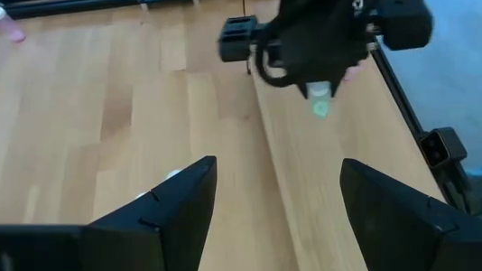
The pale-capped bottle @ <320, 98>: nearer than 40 cm to the end effector's fingertips? (yes/no) -> yes
